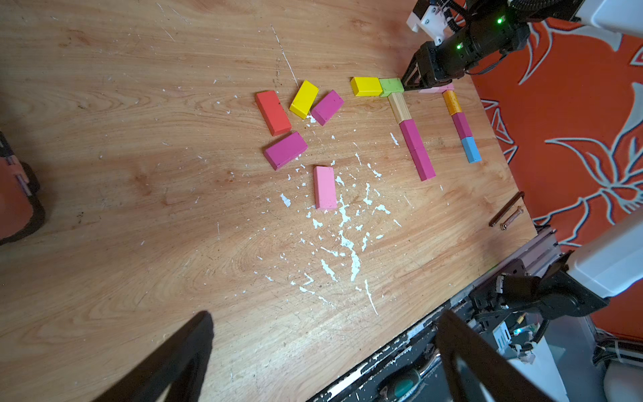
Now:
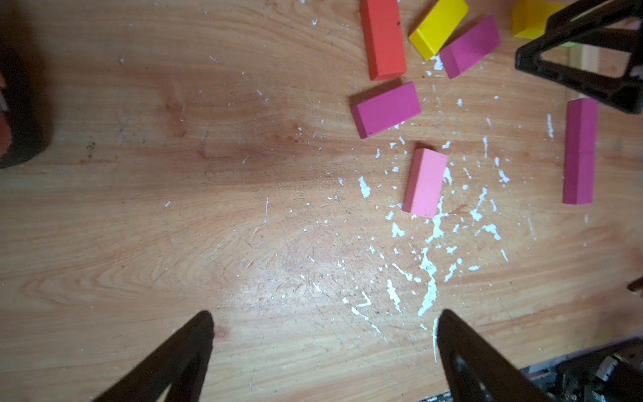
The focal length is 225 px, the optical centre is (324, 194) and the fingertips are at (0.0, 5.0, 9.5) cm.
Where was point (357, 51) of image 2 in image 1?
[259, 122]
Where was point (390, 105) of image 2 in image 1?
[288, 146]
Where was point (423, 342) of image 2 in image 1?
[362, 301]
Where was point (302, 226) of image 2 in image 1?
[248, 235]
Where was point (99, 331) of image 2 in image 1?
[91, 360]
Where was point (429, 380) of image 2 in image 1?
[377, 331]
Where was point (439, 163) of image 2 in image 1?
[329, 173]
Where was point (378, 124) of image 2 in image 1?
[283, 159]
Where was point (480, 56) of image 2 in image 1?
[335, 110]
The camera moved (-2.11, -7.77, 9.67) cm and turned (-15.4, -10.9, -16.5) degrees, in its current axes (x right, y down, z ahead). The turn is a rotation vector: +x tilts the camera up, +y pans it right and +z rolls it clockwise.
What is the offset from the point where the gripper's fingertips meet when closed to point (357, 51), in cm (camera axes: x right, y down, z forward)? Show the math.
Match in image 1: (259, 122)
Lens distortion: small, but non-square pixels can throw off triangulation
Depth by eye ≈ 20.3 cm
Right of the camera ≈ 2.9 cm
Down from the camera ≈ -12.1 cm
Offset = (right, down, depth) - fingertips = (2.9, -12.1, 20.3) - (0.0, 5.0, 9.5) = (2.9, -17.1, 10.8) cm
Would the fingertips close on that exact spot? no
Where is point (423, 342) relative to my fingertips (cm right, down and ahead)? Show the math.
Match in image 1: (362, 301)
Lens distortion: small
Corrected for the turn = (362, 301) rotated by (15.4, 10.9, 16.5) degrees = (379, 249)
Disparity in y = 249 - 342 = -93 px
Pixels from centre = 249 - 194 = 55 px
Depth = (focal length × move down - pixels from centre × move ahead) / disparity = (225 × (-7.77) - 55 × 9.67) / (-93) = (-1748.25 - 531.85) / (-93) = -2280.1 / (-93) = 24.5 cm
Right of the camera ≈ 10.8 cm
Down from the camera ≈ 15.1 cm
Offset = (right, down, depth) - fingertips = (10.8, 15.1, 24.5) - (0.0, 5.0, 9.5) = (10.8, 10.1, 15.0) cm
Would the fingertips close on that exact spot? no
